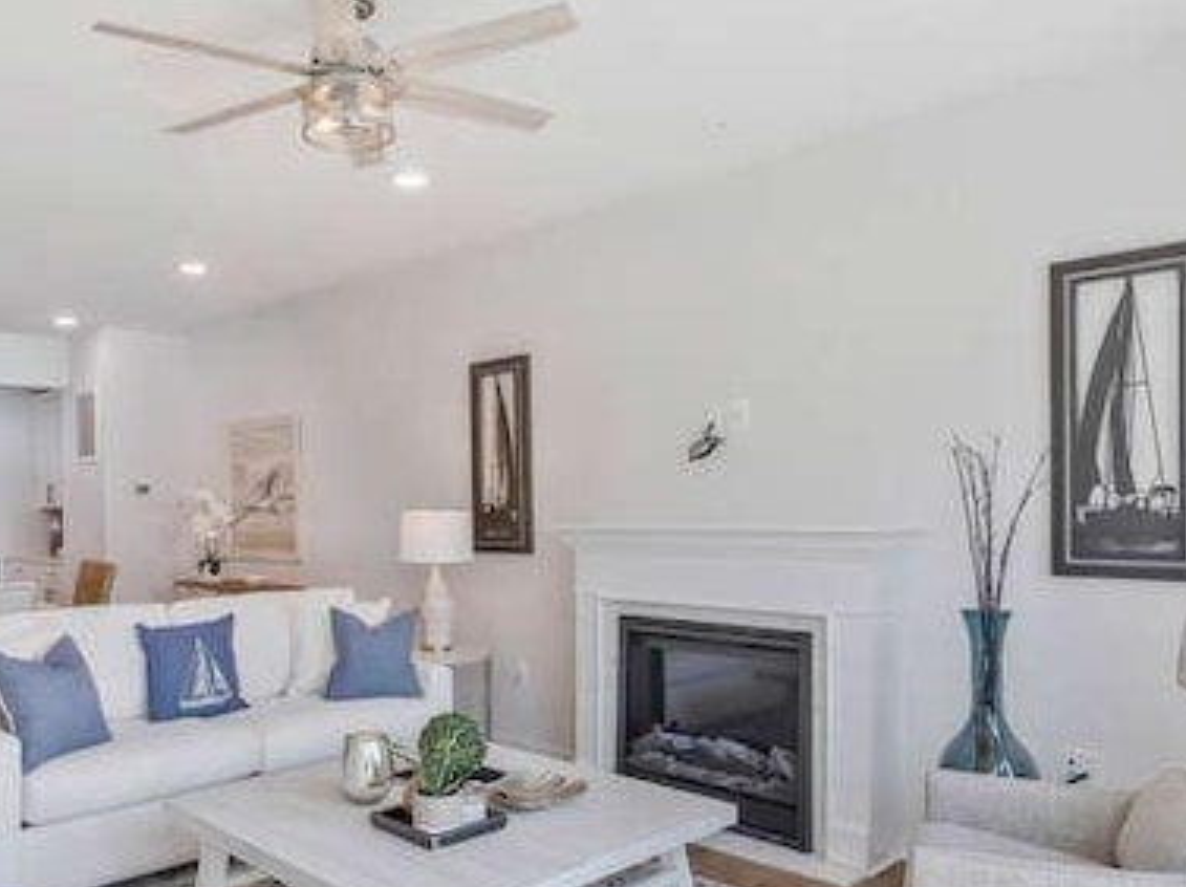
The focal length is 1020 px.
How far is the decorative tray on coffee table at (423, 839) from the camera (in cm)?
266.2
